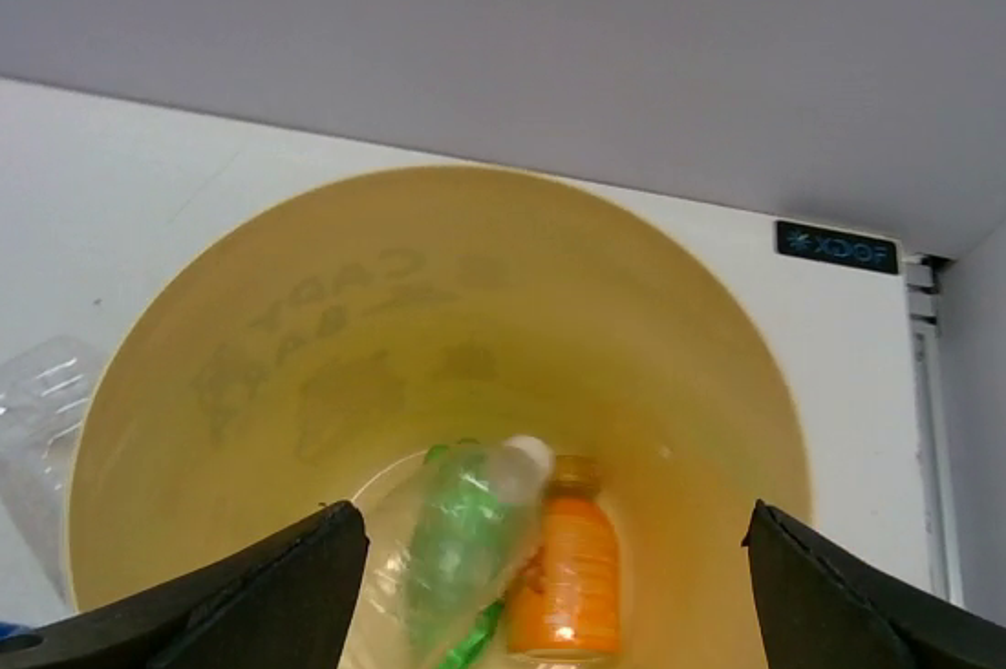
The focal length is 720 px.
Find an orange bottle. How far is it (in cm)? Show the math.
Pixel: (575, 578)
Endpoints: (560, 661), (566, 456)
Apparent span = √((566 - 560)² + (661 - 456)²) = 205 px
Physical span ≈ 11.9 cm
Depth = focal length × physical span / apparent span = 720 × 11.9 / 205 = 41.8 cm
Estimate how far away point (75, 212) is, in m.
0.493
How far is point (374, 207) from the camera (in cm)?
26.9
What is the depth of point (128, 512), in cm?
23.1
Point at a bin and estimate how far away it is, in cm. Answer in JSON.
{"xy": [441, 203], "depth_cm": 27.5}
